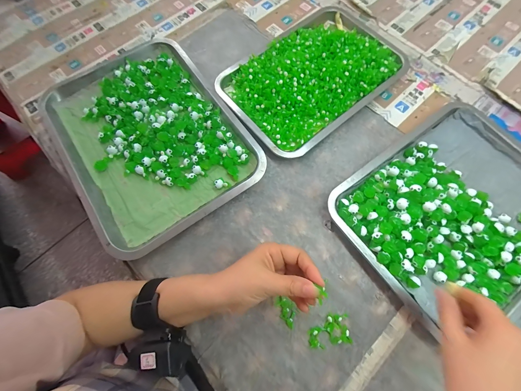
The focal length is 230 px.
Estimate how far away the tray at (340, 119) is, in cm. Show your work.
Opposite edges: (248, 128), (372, 30)
Real size ≈ 28.1 cm
Size in pixels = √((372 - 248)² + (128 - 30)²) = 158 px
Depth = focal length · real size / size in pixels = 230 · 28.1 / 158 = 40.9 cm
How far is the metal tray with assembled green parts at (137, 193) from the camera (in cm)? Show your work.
Opposite edges: (99, 64), (199, 220)
Real size ≈ 30.8 cm
Size in pixels = √((199 - 99)² + (220 - 64)²) = 185 px
Depth = focal length · real size / size in pixels = 230 · 30.8 / 185 = 38.3 cm
